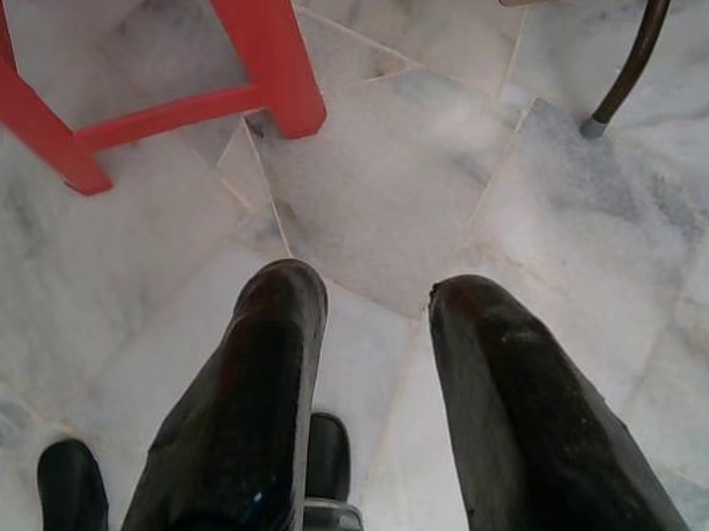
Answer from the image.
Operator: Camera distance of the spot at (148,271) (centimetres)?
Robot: about 67.9 cm
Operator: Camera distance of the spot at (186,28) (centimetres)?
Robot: about 71.9 cm
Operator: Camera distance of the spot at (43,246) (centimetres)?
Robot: about 68.2 cm
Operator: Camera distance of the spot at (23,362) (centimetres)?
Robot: about 66.4 cm
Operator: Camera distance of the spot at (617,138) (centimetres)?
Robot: about 71.3 cm
